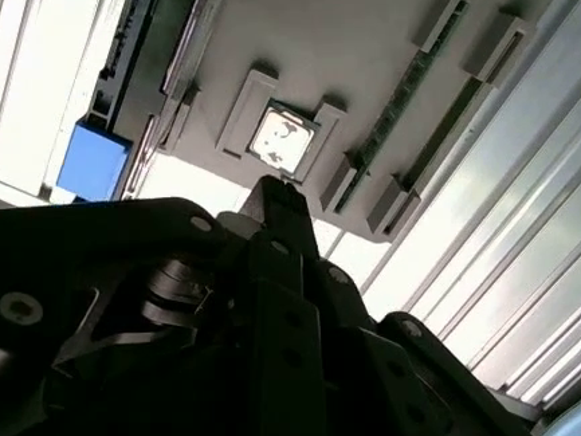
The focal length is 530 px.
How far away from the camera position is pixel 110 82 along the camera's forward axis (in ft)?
0.581

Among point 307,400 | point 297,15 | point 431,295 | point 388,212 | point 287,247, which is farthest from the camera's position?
point 431,295

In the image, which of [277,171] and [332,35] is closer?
[332,35]

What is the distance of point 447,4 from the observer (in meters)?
0.294

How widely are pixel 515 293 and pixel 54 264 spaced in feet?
1.294

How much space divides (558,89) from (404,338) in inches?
11.23

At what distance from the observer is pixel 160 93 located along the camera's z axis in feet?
0.590

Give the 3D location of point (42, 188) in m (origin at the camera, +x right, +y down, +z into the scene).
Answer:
(-0.174, -0.021, 0.359)

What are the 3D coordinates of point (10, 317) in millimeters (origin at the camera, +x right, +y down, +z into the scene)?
(-38, 13, 67)

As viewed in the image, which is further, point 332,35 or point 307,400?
point 332,35

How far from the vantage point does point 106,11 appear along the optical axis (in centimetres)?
31.0

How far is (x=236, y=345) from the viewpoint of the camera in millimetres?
91

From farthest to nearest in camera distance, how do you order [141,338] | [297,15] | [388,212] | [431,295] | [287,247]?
[431,295] > [388,212] > [297,15] > [287,247] > [141,338]

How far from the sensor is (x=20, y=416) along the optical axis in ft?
0.223

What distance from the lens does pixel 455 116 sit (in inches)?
13.22

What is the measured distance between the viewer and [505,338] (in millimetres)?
433

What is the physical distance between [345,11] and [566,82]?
14.5cm

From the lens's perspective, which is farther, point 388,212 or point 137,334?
point 388,212

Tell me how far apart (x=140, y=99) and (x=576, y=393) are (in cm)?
44.2

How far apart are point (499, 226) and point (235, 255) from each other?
1.023 feet

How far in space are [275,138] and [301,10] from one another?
0.075m

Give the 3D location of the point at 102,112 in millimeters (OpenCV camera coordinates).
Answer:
(-66, -37, 182)

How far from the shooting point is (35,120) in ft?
1.103
